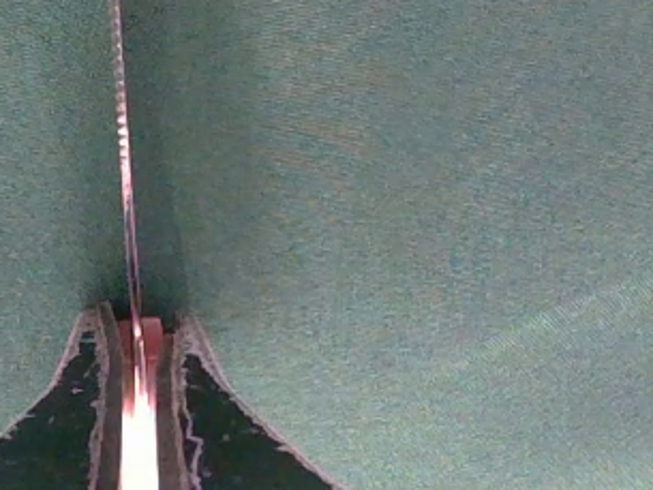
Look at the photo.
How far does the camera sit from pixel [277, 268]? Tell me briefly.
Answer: Around 0.149 m.
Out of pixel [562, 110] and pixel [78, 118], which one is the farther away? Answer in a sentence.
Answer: Pixel [562, 110] is deeper.
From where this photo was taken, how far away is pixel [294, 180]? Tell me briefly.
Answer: Around 0.141 m.
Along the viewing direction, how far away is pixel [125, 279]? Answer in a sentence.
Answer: I'd estimate 0.143 m.
